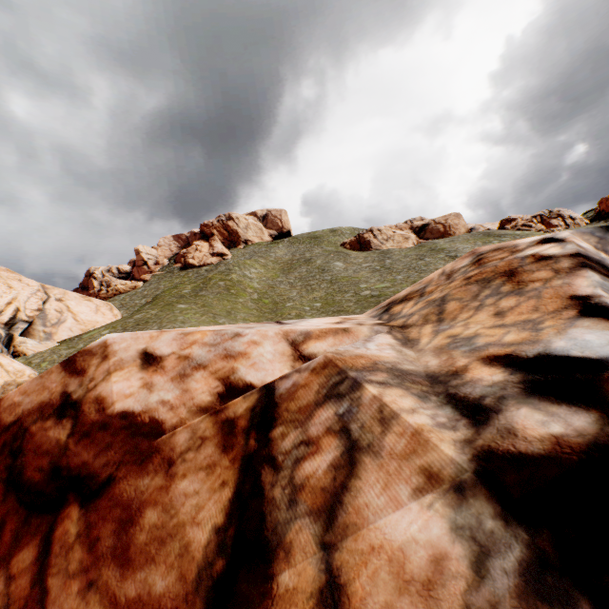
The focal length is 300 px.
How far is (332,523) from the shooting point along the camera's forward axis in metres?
2.39

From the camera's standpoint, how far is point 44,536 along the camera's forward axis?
3.49 metres

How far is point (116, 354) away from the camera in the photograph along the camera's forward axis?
4469mm

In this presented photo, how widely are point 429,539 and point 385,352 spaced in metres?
2.00

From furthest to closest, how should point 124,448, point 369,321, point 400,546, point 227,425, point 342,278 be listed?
point 342,278, point 369,321, point 124,448, point 227,425, point 400,546

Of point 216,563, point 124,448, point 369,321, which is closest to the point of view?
point 216,563

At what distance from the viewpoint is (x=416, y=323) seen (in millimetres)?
4609

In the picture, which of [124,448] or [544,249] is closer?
[124,448]

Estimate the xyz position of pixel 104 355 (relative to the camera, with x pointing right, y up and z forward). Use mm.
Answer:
(-2950, -750, 4484)

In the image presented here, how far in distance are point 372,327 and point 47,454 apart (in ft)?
15.4

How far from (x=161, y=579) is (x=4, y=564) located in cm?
234

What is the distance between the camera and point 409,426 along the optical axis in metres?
2.56

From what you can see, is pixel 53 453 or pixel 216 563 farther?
pixel 53 453

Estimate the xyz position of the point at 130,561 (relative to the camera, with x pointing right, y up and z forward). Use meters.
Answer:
(-1.68, -2.49, 2.95)

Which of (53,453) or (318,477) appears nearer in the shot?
(318,477)

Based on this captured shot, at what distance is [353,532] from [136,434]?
9.35ft

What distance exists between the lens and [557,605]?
5.69 feet

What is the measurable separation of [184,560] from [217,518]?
434 mm

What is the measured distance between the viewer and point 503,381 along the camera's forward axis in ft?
9.12

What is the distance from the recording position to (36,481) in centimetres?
380

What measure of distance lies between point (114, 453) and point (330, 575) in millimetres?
2885

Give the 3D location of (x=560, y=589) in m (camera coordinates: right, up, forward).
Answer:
(1.49, -1.65, 1.77)

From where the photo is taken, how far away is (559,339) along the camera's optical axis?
2930 mm
